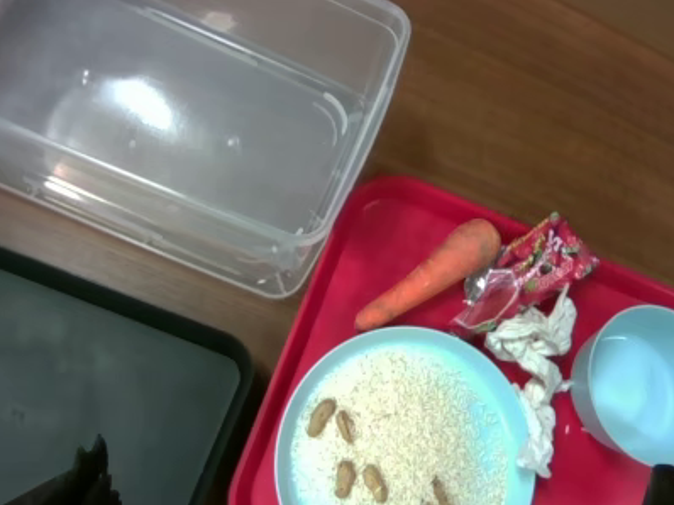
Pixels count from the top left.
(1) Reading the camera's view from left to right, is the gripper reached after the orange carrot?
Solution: No.
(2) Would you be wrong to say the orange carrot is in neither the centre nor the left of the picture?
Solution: No.
